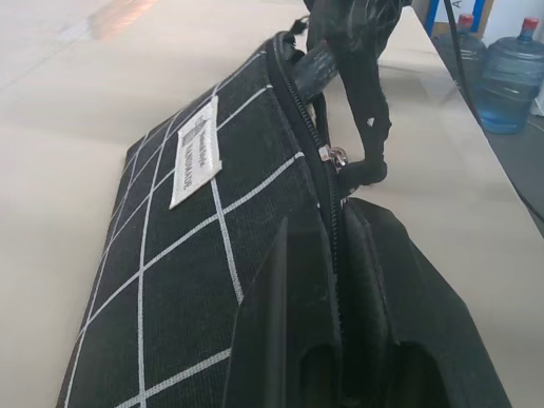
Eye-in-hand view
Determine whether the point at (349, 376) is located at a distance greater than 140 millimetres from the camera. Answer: Nope
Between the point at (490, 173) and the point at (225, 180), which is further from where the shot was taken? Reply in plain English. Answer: Probably the point at (490, 173).
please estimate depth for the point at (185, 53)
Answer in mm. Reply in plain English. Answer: I'd estimate 434 millimetres.
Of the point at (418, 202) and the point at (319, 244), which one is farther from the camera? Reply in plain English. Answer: The point at (418, 202), by depth.
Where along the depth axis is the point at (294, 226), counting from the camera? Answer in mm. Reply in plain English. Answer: 78 millimetres, roughly.
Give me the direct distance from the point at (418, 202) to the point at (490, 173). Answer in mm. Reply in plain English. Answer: About 64 millimetres apart.
